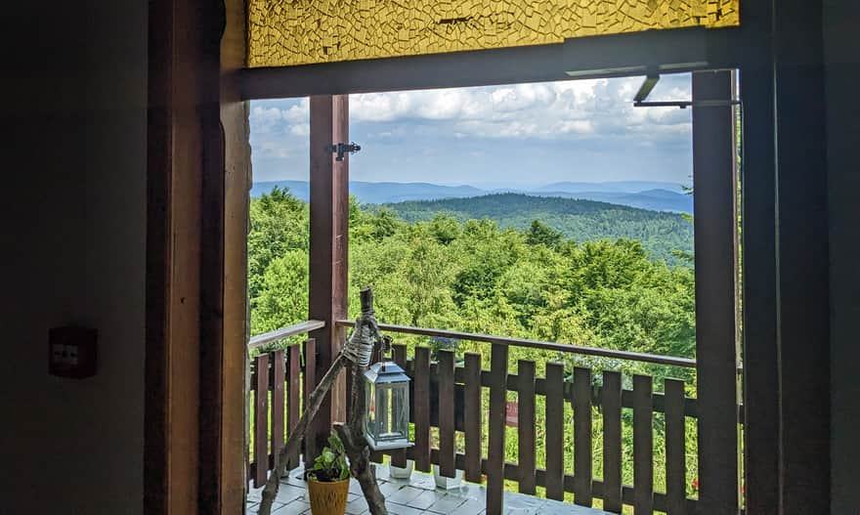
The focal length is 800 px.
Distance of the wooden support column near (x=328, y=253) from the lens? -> I'd estimate 403.1 centimetres.
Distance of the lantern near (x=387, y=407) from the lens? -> I'd estimate 344.0 centimetres.
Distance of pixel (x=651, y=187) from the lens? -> I'd estimate 375.2 centimetres.
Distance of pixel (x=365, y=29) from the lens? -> I'd estimate 217.0 centimetres.
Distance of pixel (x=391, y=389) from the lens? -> I'd estimate 342.0 centimetres.
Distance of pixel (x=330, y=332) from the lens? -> I'd estimate 411.2 centimetres.
